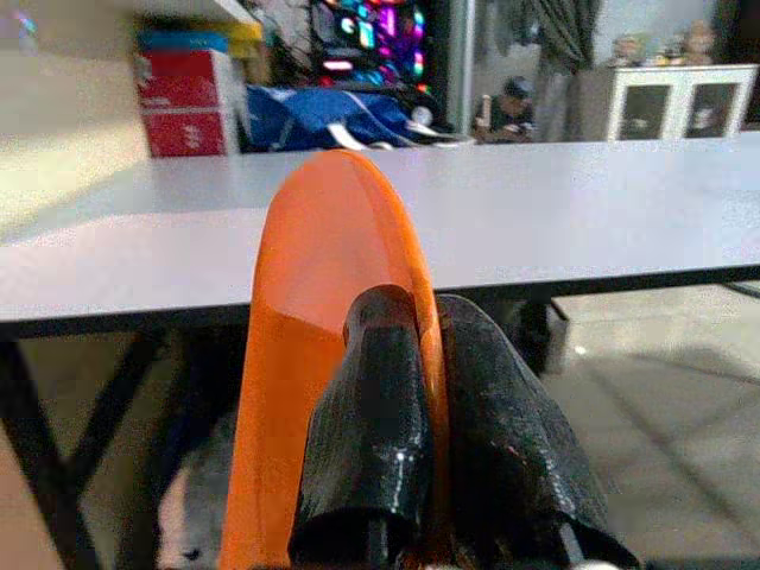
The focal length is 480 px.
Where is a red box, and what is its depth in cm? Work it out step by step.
Pixel: (178, 133)
Endpoints: (147, 135), (235, 130)
Apparent span = sqrt((235 - 147)**2 + (135 - 130)**2) = 88 px
Real span ~ 16.8 cm
Distance = focal length * real span / apparent span = 480 * 16.8 / 88 = 91.6 cm
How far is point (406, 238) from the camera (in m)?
0.093
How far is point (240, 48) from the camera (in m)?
1.077
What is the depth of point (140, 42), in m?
0.918
